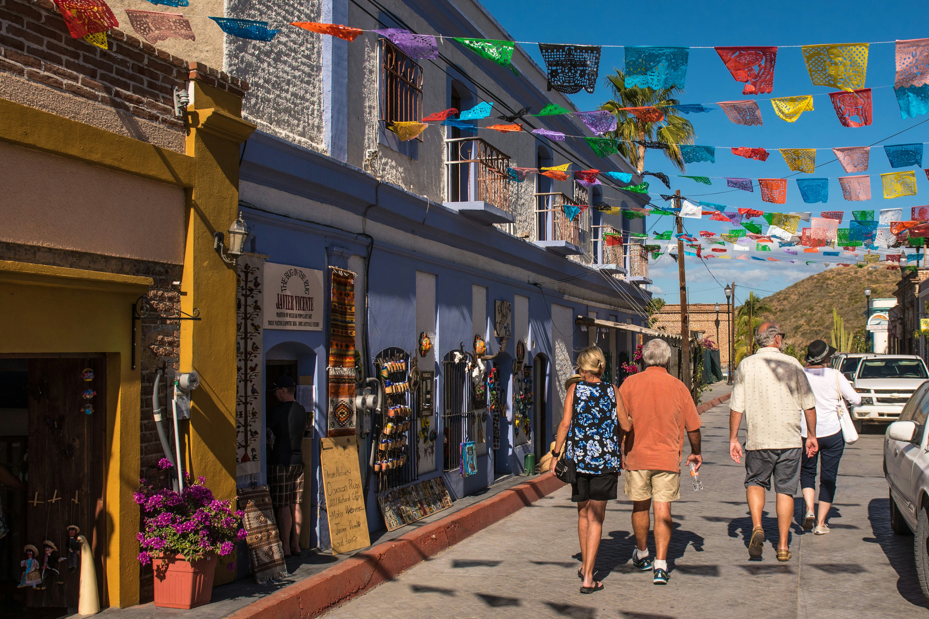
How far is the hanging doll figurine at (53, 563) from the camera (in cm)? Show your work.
Edges: (45, 540), (45, 586)
Real span ≈ 31.0 cm
Span in pixels = 586 - 540 = 46 px
Focal length ≈ 800 px
Depth = focal length × real span / span in pixels = 800 × 31.0 / 46 = 539.1 cm
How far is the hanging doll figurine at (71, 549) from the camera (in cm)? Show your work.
Edges: (73, 524), (71, 573)
Real span ≈ 32.9 cm
Span in pixels = √((73 - 71)² + (573 - 524)²) = 49 px
Depth = focal length × real span / span in pixels = 800 × 32.9 / 49 = 537.1 cm
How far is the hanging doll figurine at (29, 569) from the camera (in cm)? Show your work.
Edges: (32, 544), (27, 586)
Real span ≈ 27.6 cm
Span in pixels = √((32 - 27)² + (586 - 544)²) = 42 px
Depth = focal length × real span / span in pixels = 800 × 27.6 / 42 = 525.7 cm
